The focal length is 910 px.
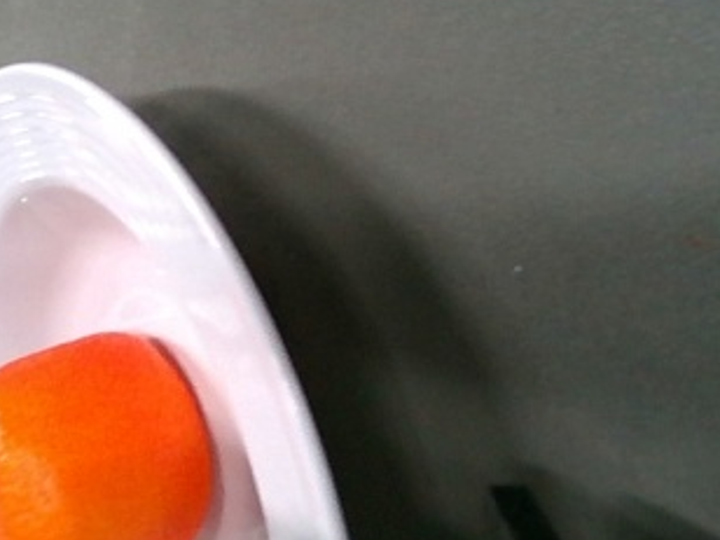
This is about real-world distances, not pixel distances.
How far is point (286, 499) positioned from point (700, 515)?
0.211 ft

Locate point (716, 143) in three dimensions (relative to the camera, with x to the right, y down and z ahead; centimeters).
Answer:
(4.9, -1.8, 13.1)

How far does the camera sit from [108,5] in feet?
0.788

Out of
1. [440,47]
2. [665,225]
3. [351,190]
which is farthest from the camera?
[351,190]

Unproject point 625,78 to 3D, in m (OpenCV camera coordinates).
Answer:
(0.039, -0.029, 0.138)

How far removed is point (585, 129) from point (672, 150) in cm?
1.4

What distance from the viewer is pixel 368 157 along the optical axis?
18.1 centimetres

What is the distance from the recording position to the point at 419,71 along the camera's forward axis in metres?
0.166

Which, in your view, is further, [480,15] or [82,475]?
[82,475]

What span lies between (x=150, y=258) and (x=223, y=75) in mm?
53

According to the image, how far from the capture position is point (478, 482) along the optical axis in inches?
7.02

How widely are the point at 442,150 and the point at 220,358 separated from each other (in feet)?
0.180

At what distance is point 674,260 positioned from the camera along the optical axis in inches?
5.48

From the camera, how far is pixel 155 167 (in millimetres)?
169

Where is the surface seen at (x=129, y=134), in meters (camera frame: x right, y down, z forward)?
(-0.046, -0.027, 0.175)

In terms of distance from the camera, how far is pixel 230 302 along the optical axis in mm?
155

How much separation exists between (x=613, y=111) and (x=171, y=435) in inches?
5.17

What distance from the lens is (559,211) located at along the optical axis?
0.151 metres

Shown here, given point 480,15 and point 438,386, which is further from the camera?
point 438,386

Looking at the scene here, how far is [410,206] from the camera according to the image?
0.574 ft

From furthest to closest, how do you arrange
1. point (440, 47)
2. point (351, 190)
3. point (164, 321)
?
1. point (164, 321)
2. point (351, 190)
3. point (440, 47)

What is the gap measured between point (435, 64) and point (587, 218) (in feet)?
0.129
